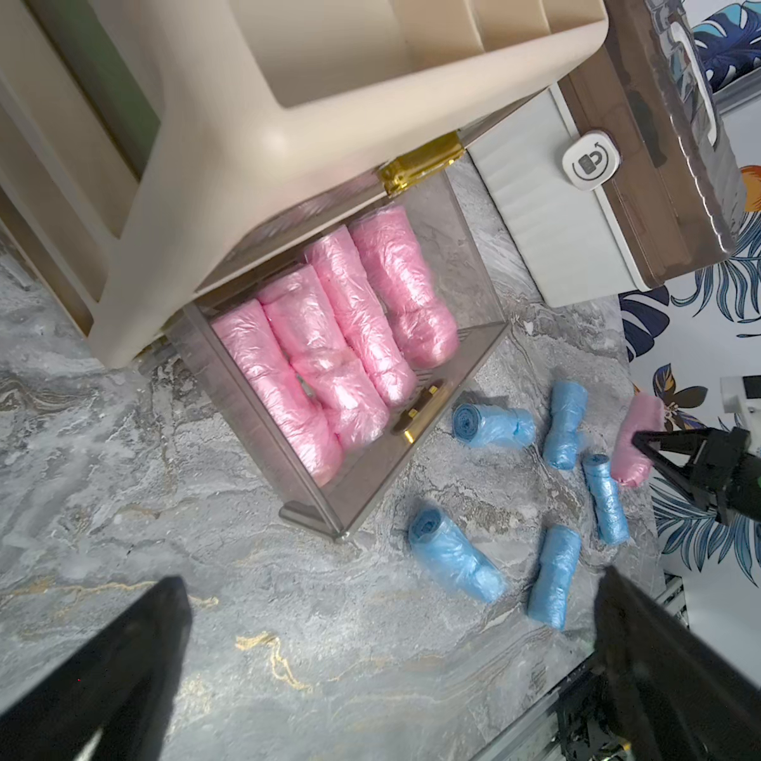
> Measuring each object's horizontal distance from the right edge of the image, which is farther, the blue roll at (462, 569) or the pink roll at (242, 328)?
the pink roll
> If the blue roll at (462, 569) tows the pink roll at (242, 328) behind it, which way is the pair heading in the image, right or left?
right
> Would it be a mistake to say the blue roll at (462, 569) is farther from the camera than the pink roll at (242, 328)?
no
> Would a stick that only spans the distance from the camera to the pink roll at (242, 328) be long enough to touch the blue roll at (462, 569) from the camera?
no
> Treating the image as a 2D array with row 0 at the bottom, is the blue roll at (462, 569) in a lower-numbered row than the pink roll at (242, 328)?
yes
